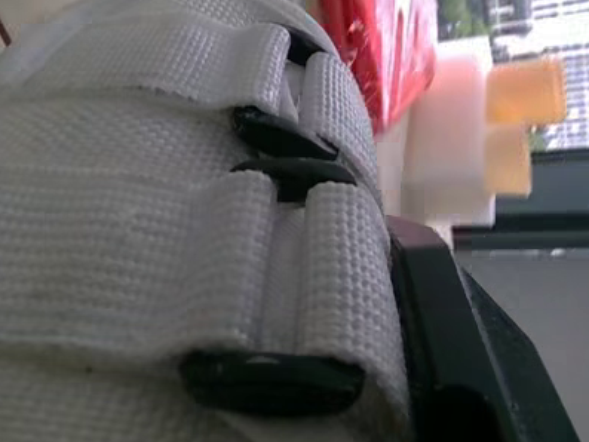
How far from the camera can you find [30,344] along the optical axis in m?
0.061

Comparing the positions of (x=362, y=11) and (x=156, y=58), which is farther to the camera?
(x=362, y=11)

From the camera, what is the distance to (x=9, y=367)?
0.201 ft

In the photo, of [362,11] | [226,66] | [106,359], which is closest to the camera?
[106,359]

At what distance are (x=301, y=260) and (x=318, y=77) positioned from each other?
3.7 cm

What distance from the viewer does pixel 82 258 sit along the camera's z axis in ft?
0.203

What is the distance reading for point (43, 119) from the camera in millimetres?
75

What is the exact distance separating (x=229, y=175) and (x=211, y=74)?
0.018 metres

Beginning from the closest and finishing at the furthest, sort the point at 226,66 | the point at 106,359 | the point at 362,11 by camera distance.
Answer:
the point at 106,359 < the point at 226,66 < the point at 362,11

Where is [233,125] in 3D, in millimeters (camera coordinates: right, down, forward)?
(-8, -12, 74)

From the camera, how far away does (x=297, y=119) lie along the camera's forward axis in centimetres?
7.9

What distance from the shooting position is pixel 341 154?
0.077 m

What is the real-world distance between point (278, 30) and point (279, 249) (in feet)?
0.137

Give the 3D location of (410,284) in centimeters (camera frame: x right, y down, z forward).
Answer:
(1.3, 0.7, 6.5)

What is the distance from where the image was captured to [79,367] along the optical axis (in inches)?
2.36

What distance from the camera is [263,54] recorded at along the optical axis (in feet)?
0.268

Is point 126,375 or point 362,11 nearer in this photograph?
point 126,375

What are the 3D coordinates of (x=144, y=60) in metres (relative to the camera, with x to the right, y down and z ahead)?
(-0.020, -0.022, 0.078)

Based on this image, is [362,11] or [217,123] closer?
[217,123]

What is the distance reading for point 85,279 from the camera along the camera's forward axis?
61 mm

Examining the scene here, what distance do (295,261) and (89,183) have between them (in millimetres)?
26
